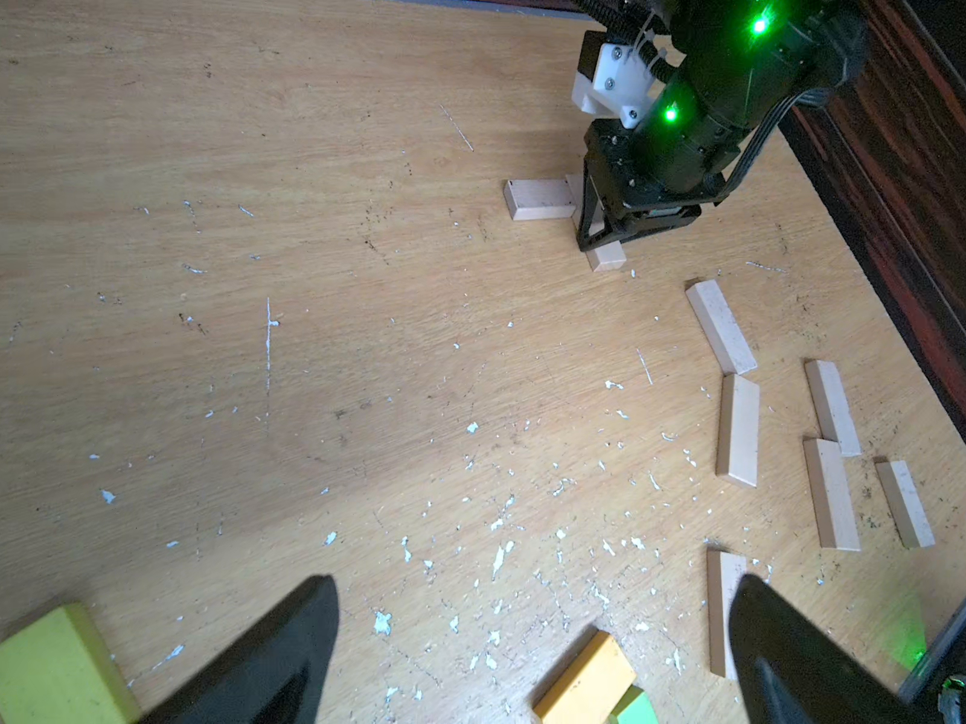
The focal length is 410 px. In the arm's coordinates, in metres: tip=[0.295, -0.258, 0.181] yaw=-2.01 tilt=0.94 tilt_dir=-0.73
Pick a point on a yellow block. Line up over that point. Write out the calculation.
Yellow block: at (49, 674)
Spot straight below the gripper: (421, 572)
Offset right in the picture: about -0.152 m
Offset up in the picture: about -0.033 m
Picture right, in the arm's axes = (cos(yaw), sin(yaw)) = (cos(-2.01), sin(-2.01)) = (-0.425, -0.905)
Picture up, in the arm's axes = (-sin(yaw), cos(yaw)) = (0.905, -0.425)
Move = offset right * picture right + offset up * picture up = -0.152 * (-0.425, -0.905) + (-0.033) * (0.905, -0.425) = (0.035, 0.152) m
New position = tip + move = (0.295, -0.258) + (0.035, 0.152) = (0.330, -0.106) m
Length of the move = sqrt(0.035^2 + 0.152^2) = 0.156 m
Lined up before the move (within 0.02 m)? 0.156 >= 0.02, so no
